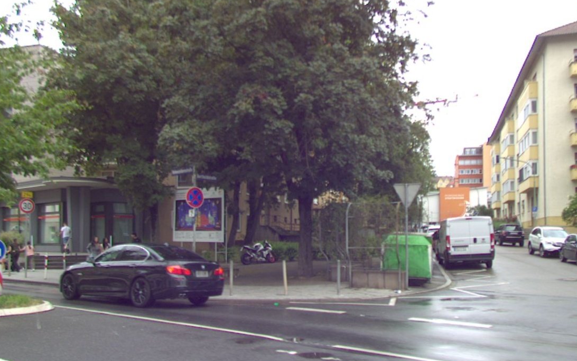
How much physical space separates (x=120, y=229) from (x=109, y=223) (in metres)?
1.00

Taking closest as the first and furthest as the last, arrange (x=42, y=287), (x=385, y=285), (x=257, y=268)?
(x=385, y=285) → (x=42, y=287) → (x=257, y=268)

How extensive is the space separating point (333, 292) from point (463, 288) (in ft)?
13.5

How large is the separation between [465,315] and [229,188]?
38.3 ft

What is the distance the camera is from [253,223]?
114ft

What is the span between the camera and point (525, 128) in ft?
175

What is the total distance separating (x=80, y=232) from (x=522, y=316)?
89.8 feet

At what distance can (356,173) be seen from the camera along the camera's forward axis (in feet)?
51.4

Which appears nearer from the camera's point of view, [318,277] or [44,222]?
[318,277]

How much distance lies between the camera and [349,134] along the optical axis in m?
15.5

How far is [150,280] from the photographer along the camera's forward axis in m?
11.5

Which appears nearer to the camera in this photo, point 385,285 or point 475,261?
point 385,285

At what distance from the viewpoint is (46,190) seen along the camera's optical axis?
32.2 meters

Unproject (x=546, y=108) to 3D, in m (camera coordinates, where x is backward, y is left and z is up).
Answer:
(-46.88, -22.94, 6.24)

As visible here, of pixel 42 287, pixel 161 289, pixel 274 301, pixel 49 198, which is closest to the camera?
pixel 161 289

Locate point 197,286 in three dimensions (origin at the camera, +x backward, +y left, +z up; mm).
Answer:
(-11075, 1907, -2186)

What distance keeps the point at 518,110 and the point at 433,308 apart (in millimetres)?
48721

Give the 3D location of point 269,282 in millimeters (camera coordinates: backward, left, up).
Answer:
(-18106, 669, -3445)

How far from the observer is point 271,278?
769 inches

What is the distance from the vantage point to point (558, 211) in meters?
45.2

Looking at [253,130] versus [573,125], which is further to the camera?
[573,125]

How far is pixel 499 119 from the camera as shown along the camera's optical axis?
76.5 metres

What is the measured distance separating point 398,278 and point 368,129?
6.81 meters
